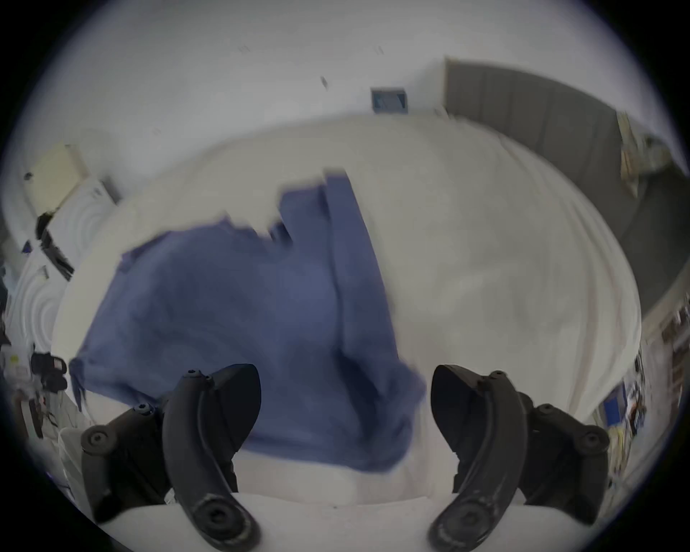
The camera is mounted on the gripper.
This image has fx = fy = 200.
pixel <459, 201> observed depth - 10.8 in
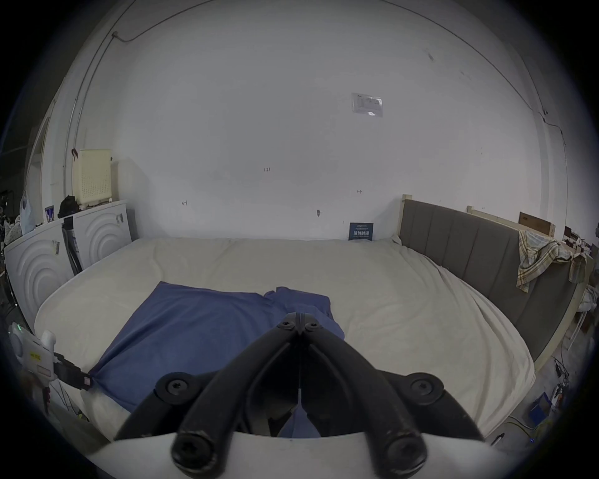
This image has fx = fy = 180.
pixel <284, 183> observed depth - 43.5 in
